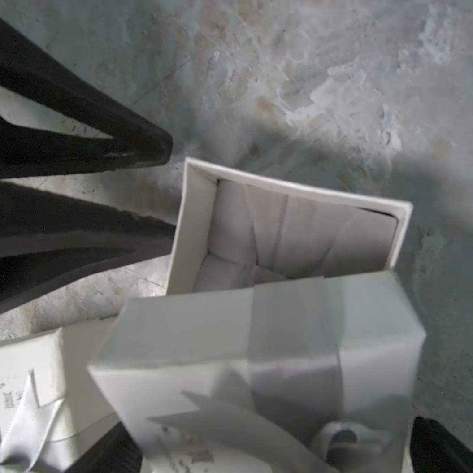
The TCP reaches the box seen at (54,353) after a tool-frame translation of 82 millimetres left, 9 millimetres up and 25 millimetres forward.
